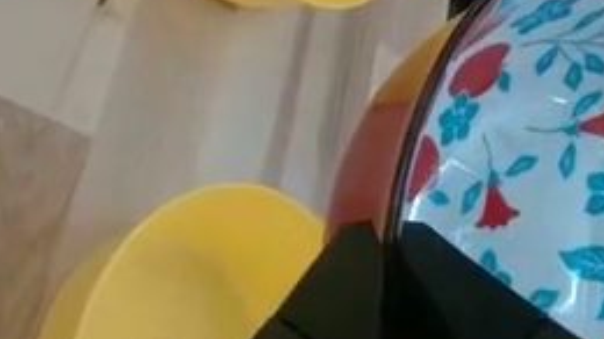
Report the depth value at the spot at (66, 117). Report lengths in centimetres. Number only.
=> 25.0
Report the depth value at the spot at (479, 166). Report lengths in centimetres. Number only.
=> 15.7
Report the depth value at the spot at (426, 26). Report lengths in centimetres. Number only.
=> 40.9
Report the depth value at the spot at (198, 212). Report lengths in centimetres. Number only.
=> 25.4
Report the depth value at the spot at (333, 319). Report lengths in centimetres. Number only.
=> 7.5
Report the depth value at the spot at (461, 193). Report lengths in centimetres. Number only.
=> 15.6
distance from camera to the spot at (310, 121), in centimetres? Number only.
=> 33.4
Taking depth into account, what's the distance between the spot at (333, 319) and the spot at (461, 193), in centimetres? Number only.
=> 8.7
